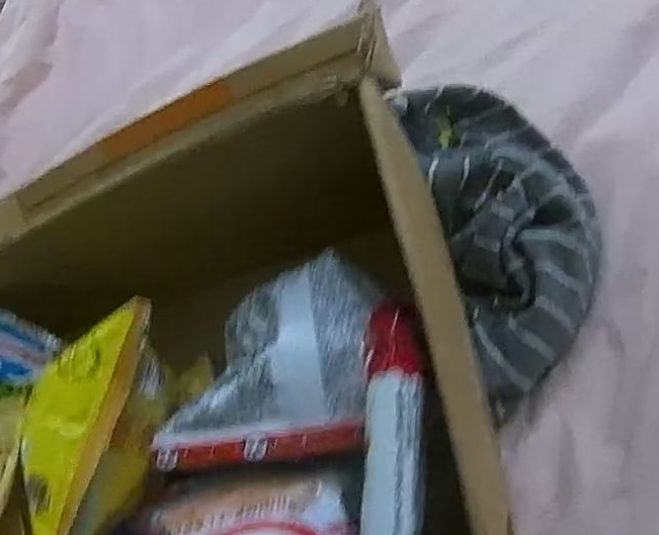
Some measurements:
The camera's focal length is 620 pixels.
Q1. depth from camera for the spot at <74, 516>
Answer in millimeters. Just the number.
A1. 169

Q2. depth from camera for the spot at <380, 122>
Answer in millimeters. Just the number.
A2. 186

Q3. depth from camera for the spot at <95, 101>
Answer in millimeters. Just the number.
A3. 614

